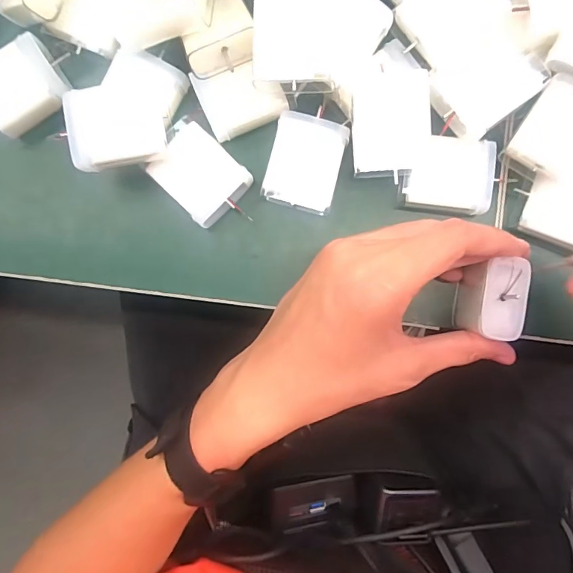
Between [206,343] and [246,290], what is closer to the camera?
[246,290]

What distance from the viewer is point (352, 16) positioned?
23.0 centimetres

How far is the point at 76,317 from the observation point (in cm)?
115.3

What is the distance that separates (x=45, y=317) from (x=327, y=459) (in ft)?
3.07

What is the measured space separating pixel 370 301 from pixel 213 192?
11.9 cm

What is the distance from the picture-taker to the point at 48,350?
113.6 cm

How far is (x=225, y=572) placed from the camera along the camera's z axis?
320 millimetres

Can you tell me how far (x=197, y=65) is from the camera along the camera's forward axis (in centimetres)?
24.4

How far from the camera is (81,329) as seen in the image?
3.863 ft

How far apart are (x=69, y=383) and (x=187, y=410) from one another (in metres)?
1.10

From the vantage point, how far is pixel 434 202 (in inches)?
9.84

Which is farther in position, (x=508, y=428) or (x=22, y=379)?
(x=22, y=379)

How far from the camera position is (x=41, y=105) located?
25.8 centimetres

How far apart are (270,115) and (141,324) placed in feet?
0.82

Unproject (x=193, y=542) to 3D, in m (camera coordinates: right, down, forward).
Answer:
(-0.073, 0.204, 0.358)

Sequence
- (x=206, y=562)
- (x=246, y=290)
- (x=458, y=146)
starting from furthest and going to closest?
1. (x=206, y=562)
2. (x=246, y=290)
3. (x=458, y=146)

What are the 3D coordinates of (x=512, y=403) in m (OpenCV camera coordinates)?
(0.218, 0.113, 0.415)

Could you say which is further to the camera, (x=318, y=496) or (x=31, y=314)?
(x=31, y=314)

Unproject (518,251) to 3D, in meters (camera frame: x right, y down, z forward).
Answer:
(0.114, -0.017, 0.209)

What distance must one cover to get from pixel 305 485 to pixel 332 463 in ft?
0.18

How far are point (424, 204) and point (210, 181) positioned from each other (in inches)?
4.90

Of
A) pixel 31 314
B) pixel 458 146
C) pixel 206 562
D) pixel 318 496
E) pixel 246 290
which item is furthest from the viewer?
pixel 31 314

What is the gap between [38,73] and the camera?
0.26 m
